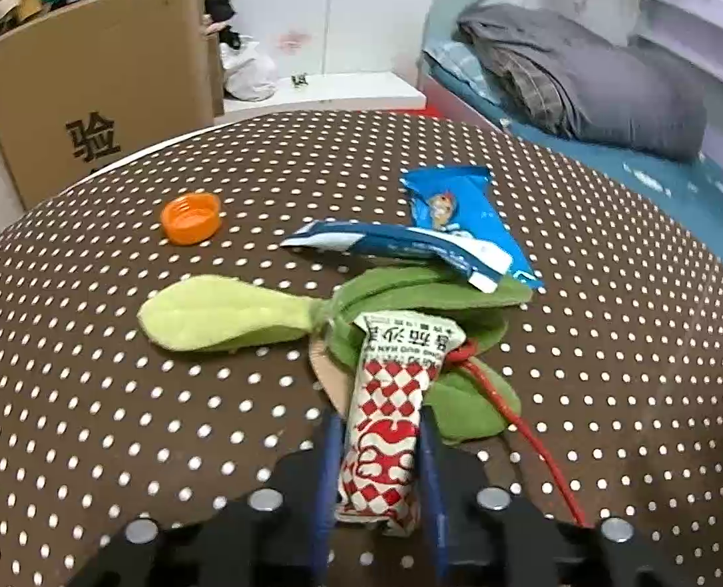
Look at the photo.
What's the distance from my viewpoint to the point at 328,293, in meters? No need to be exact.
approximately 0.17 m
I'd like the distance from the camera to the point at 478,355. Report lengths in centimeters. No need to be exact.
approximately 15 cm
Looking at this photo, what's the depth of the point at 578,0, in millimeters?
approximately 1290 mm
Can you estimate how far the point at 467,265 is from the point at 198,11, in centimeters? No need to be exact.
approximately 84 cm
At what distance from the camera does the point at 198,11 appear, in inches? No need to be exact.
approximately 25 in
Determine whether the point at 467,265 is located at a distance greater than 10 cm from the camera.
yes
